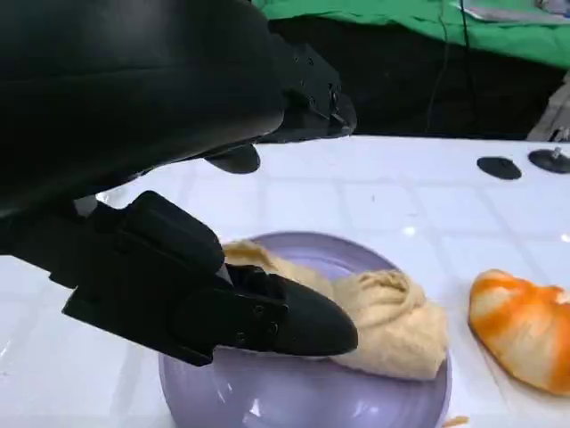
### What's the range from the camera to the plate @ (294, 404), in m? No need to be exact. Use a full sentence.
From where the picture was taken, the plate @ (294, 404) is about 0.23 metres away.

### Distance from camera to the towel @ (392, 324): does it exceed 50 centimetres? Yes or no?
no

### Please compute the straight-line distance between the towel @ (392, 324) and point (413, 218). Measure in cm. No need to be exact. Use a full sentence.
A straight line from the towel @ (392, 324) to point (413, 218) would be 19 centimetres long.

